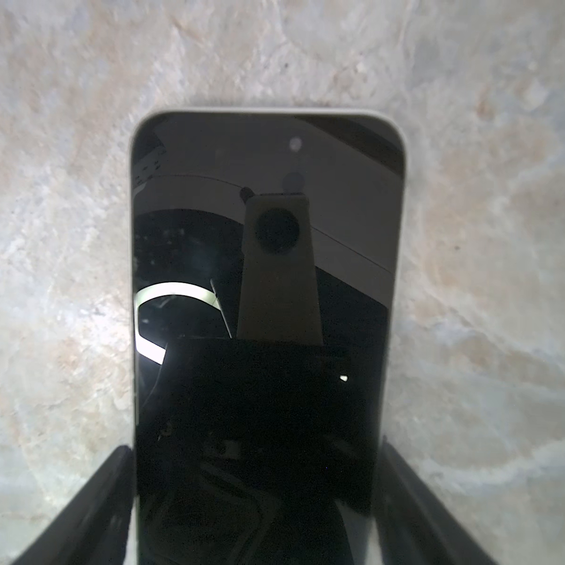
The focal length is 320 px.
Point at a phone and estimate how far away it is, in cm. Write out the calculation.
Pixel: (267, 195)
Edges: (135, 338), (387, 336)
Span in pixels = √((387 - 135)² + (338 - 336)²) = 252 px
Physical span ≈ 7.1 cm
Depth = focal length · physical span / span in pixels = 320 · 7.1 / 252 = 9.0 cm
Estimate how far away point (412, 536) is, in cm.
6.2
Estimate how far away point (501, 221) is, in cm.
8.5
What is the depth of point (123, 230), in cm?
9.7
